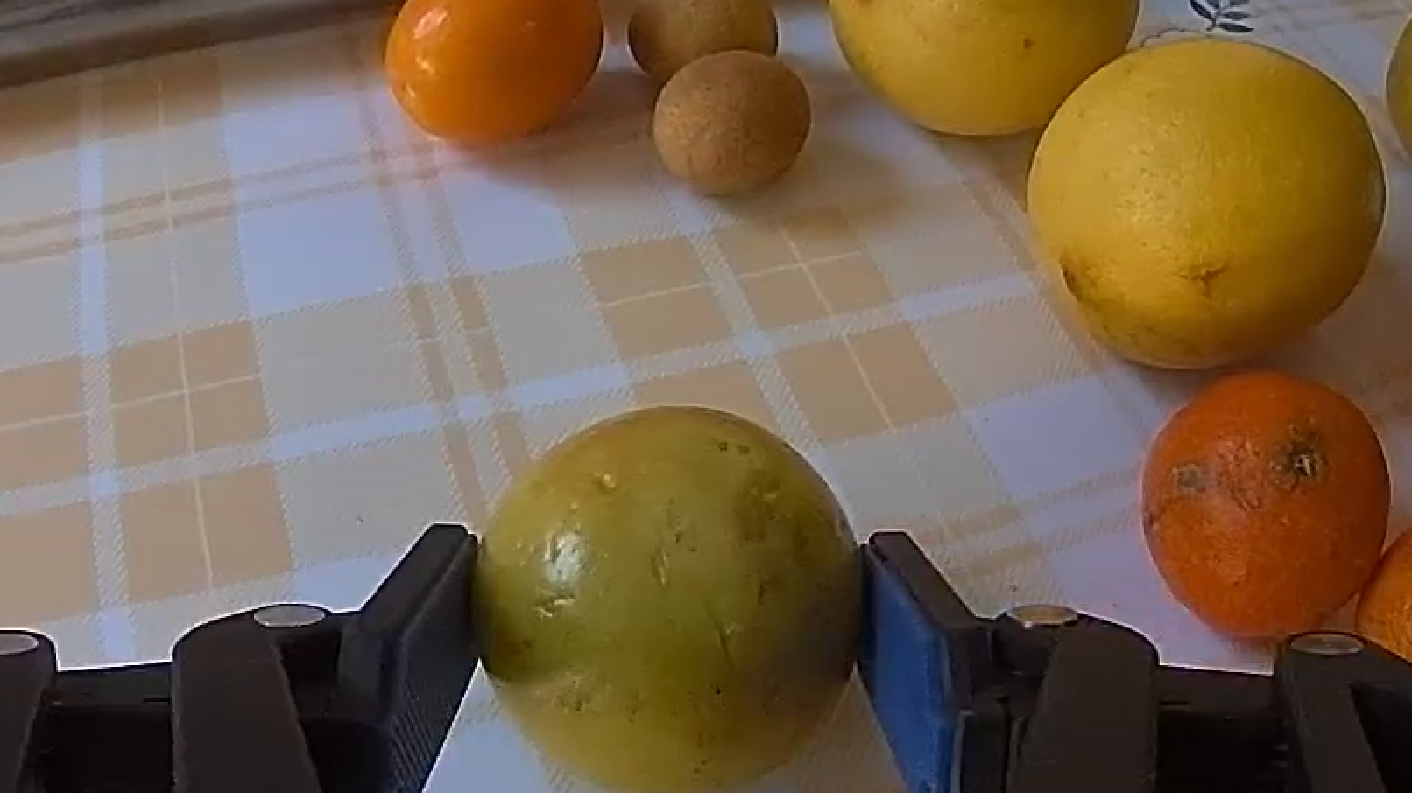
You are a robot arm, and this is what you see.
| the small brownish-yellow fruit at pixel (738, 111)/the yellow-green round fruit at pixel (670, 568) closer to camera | yellow-green round fruit |
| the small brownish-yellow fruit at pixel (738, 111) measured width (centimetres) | 2.8 |
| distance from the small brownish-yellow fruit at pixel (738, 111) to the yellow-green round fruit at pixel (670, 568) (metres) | 0.113 |
